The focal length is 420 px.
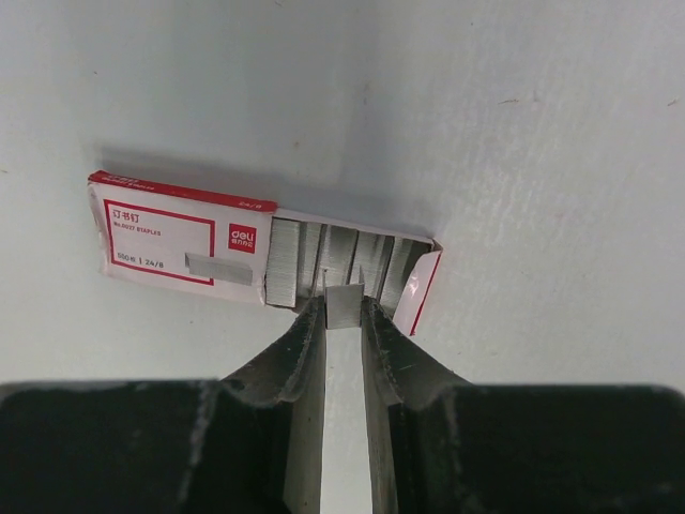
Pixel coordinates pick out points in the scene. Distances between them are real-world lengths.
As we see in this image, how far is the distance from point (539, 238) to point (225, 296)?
0.118 meters

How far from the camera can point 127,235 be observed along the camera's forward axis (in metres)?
0.155

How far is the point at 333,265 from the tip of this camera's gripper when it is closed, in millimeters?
17

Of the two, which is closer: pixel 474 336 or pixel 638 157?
pixel 638 157

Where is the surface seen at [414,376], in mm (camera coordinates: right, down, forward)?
(13, 22, 80)

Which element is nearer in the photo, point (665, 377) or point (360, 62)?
point (360, 62)

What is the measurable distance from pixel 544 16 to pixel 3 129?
0.627ft

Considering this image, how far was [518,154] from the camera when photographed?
0.137 meters

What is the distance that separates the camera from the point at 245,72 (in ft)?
0.450

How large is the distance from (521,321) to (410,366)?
9.5 centimetres

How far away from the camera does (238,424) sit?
41 millimetres

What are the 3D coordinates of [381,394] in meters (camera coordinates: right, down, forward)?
(0.006, 0.022, 0.068)

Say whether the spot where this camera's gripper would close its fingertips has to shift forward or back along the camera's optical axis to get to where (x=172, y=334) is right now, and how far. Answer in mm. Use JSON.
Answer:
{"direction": "forward", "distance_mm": 38}

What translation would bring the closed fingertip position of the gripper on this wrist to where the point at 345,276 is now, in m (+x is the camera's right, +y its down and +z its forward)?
(0.000, -0.011, 0.009)

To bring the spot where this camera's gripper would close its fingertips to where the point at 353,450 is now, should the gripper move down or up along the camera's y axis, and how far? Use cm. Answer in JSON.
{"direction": "down", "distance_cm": 7.8}

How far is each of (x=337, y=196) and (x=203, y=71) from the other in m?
0.061

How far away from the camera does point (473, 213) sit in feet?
0.484

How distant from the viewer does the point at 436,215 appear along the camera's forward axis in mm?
150

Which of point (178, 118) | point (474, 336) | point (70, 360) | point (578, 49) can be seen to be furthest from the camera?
point (70, 360)

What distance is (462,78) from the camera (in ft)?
0.427

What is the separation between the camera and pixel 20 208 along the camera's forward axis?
0.555 ft

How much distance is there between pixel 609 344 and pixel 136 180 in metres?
0.192

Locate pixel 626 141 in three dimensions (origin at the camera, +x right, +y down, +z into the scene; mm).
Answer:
(89, -38, 132)

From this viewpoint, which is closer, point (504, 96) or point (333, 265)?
point (504, 96)

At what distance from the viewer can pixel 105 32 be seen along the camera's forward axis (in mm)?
137

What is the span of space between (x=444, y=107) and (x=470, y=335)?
0.089 metres

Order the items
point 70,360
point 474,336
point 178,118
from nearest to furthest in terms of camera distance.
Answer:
point 178,118
point 474,336
point 70,360
